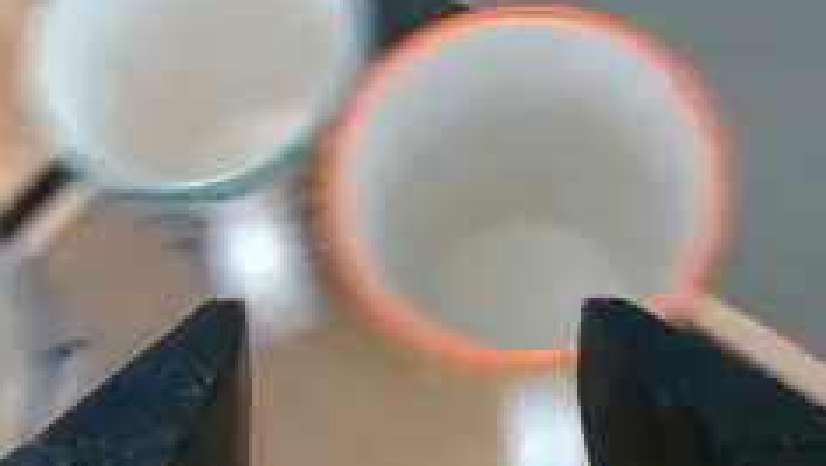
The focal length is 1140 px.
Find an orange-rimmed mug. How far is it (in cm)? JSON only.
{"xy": [526, 173], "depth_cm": 30.1}
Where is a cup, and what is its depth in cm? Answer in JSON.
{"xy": [201, 15], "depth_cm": 30.5}
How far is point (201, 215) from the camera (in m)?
0.267
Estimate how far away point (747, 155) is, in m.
1.328
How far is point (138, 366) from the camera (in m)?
0.089
